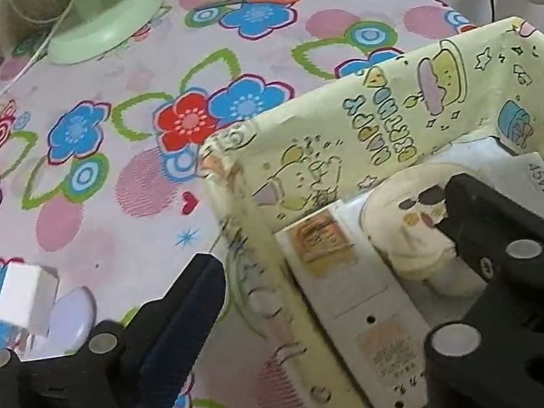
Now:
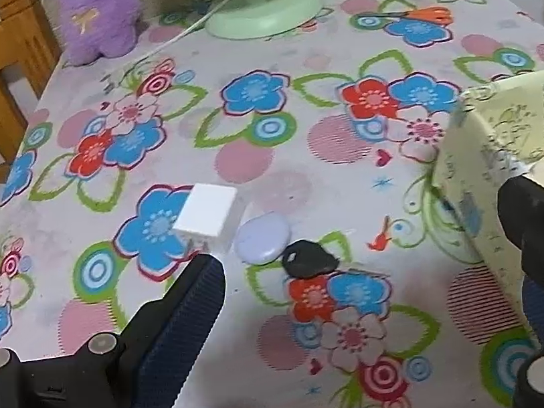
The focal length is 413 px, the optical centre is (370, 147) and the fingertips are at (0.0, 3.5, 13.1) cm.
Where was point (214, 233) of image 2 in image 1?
[23, 322]
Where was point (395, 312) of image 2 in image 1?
[198, 406]
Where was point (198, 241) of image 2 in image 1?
[16, 330]
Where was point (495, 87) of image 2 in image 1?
[257, 124]
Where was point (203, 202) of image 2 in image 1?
[13, 285]
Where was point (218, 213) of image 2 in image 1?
[25, 299]
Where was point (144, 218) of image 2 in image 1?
out of view
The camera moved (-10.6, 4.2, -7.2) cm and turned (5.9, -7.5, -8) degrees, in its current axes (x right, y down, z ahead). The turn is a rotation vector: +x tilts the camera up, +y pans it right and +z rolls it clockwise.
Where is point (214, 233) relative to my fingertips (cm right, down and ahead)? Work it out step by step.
In image 1: (23, 322)
Lens distortion: too large to triangulate
Depth ≈ 26.5 cm
Right of the camera ≈ -10.8 cm
Down from the camera ≈ 5.9 cm
Offset = (right, down, depth) − fingertips = (-10.8, 5.9, 26.5) − (0.0, 3.5, 13.1) = (-10.8, 2.4, 13.4) cm
Is that point where the fingertips would close? no
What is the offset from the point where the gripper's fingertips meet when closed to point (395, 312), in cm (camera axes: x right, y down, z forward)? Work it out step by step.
In image 1: (198, 406)
Lens distortion: too large to triangulate
Depth ≈ 24.7 cm
Right of the camera ≈ 1.5 cm
Down from the camera ≈ 10.5 cm
Offset = (right, down, depth) − fingertips = (1.5, 10.5, 24.7) − (0.0, 3.5, 13.1) = (1.5, 7.0, 11.6) cm
Is that point where the fingertips would close? no
